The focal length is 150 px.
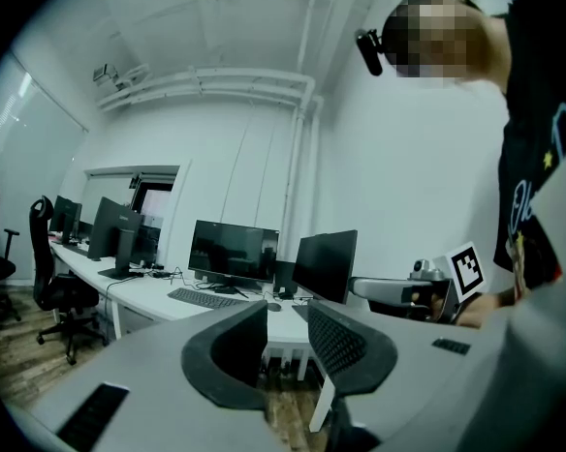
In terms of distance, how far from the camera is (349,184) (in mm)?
1129

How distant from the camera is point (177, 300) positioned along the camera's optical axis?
1.931ft

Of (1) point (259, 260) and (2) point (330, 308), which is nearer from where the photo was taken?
(2) point (330, 308)

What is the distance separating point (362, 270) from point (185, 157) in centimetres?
188.2

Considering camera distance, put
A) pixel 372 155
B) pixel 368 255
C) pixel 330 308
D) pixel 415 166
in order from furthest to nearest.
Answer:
pixel 372 155, pixel 368 255, pixel 415 166, pixel 330 308

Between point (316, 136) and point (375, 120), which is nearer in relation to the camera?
point (375, 120)

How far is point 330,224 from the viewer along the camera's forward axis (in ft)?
4.302

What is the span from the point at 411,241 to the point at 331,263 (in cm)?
39.5

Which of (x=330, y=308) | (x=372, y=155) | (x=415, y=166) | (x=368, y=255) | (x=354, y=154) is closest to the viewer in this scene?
(x=330, y=308)

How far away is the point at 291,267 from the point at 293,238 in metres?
0.277

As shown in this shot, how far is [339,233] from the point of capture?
650mm

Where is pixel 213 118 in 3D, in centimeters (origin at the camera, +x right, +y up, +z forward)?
(-83.7, 130.5, 146.3)

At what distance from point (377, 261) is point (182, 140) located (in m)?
2.148

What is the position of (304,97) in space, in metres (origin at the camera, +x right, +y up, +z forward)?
(0.231, 1.435, 1.323)

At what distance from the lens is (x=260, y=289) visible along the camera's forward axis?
3.385 ft

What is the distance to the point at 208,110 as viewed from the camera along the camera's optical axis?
148.7 cm

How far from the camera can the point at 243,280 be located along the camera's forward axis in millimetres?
1026

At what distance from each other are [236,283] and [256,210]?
0.630m

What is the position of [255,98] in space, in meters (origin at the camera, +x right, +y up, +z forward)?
(-0.341, 1.556, 1.451)

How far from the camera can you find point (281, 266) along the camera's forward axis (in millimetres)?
1055

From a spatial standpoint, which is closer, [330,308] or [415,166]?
[330,308]

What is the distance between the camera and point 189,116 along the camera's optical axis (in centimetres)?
144.7

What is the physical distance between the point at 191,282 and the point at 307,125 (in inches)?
78.00
